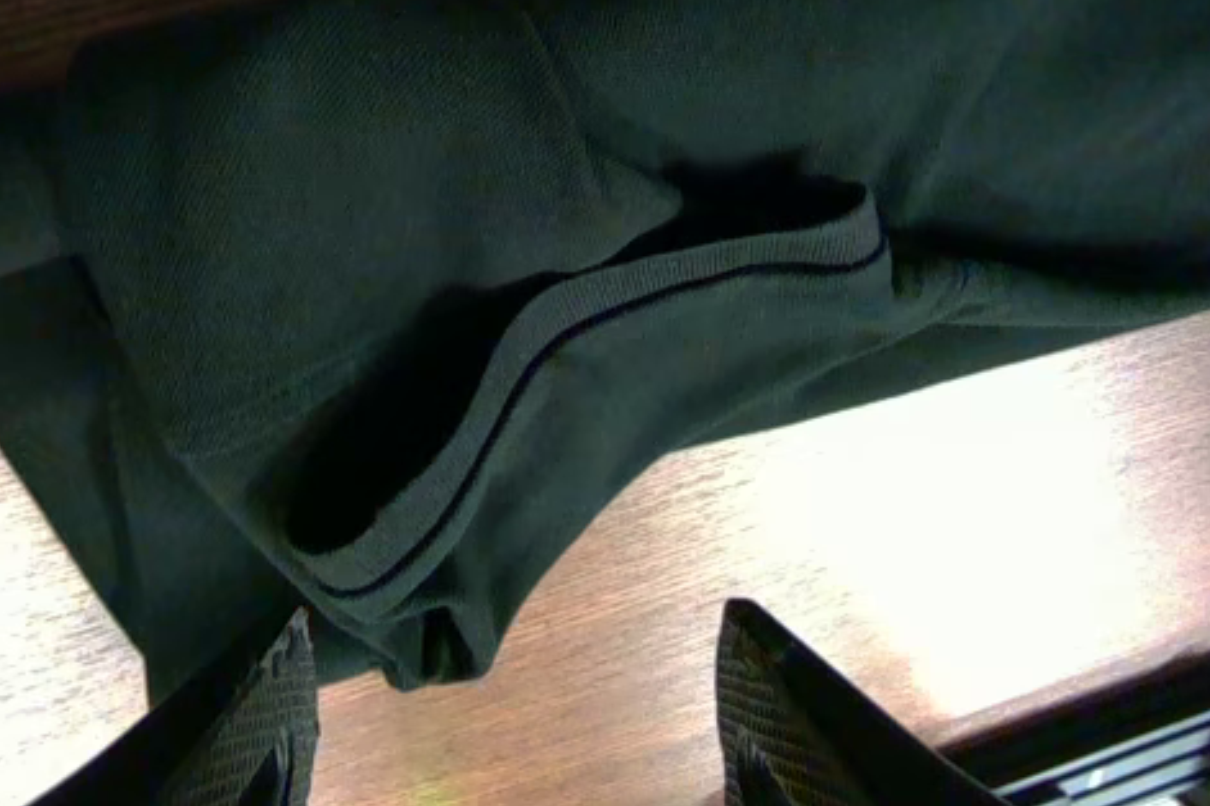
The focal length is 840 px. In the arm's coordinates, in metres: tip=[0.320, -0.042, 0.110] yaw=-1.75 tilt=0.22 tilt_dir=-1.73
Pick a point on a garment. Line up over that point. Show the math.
Garment: pixel (402, 250)
Where the gripper would land: (430, 348)
Error right in the picture ≈ -0.005 m
Error up in the picture ≈ 0.021 m
Picture right, in the arm's axes = (cos(yaw), sin(yaw)) = (cos(-1.75), sin(-1.75)) = (-0.178, -0.984)
Picture up, in the arm's axes = (-sin(yaw), cos(yaw)) = (0.984, -0.178)
Move = error right × picture right + error up × picture up = -0.005 × (-0.178, -0.984) + 0.021 × (0.984, -0.178) = (0.022, 0.001) m
Target = tip + move = (0.320, -0.042) + (0.022, 0.001) = (0.342, -0.041) m
Distance to move = √(0.022² + 0.001²) = 0.022 m
Lined up before the move (within 0.02 m)? 0.022 ≥ 0.02, so no
